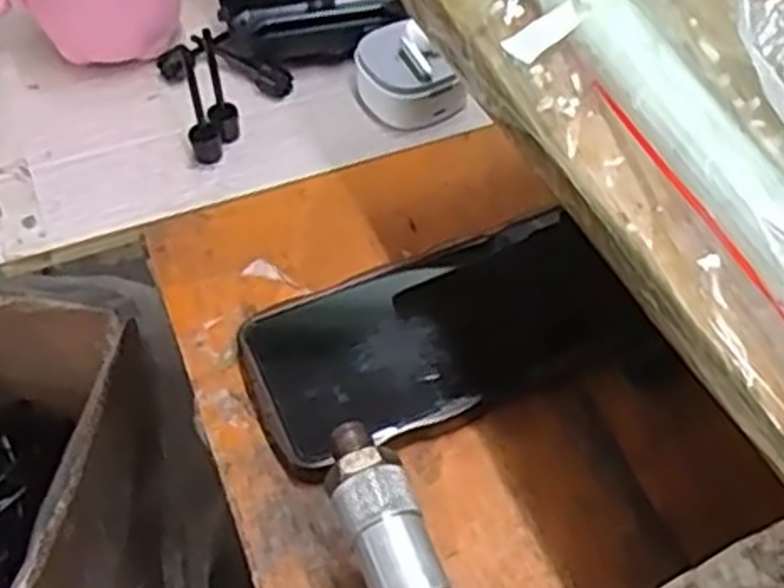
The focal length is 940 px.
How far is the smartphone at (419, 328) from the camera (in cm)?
39.5
